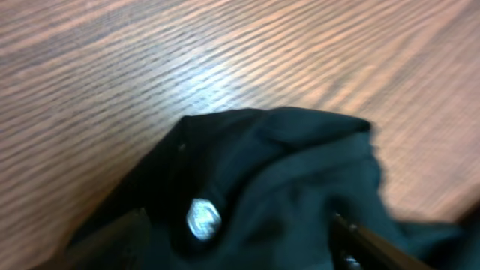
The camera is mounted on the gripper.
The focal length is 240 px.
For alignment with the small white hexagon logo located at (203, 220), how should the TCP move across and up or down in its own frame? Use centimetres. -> It's 1.9 cm left and 2.5 cm down.
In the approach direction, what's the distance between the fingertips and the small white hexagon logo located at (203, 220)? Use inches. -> About 1.0 in, forward only.
